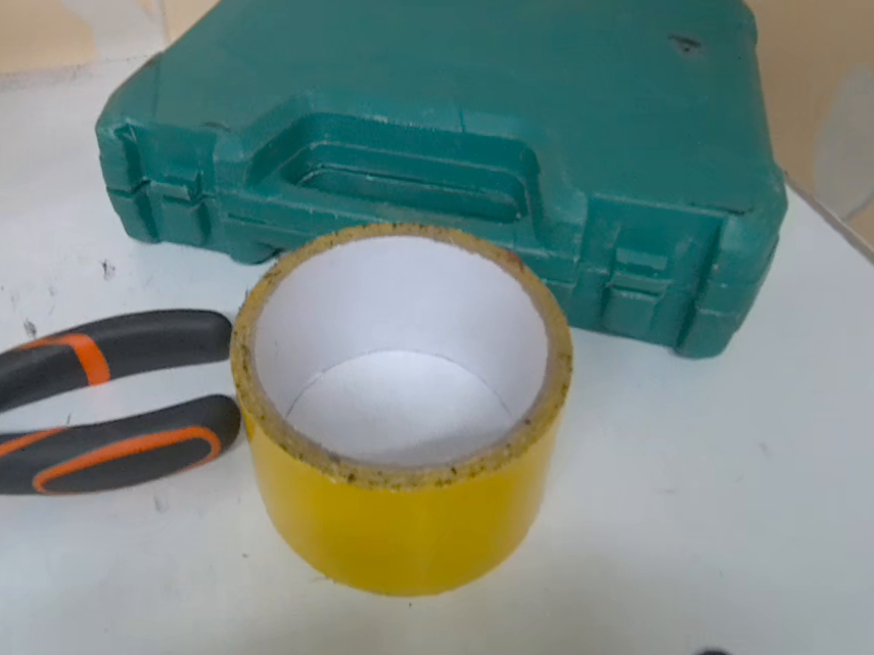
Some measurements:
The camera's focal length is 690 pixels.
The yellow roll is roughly 8.0 centimeters across.
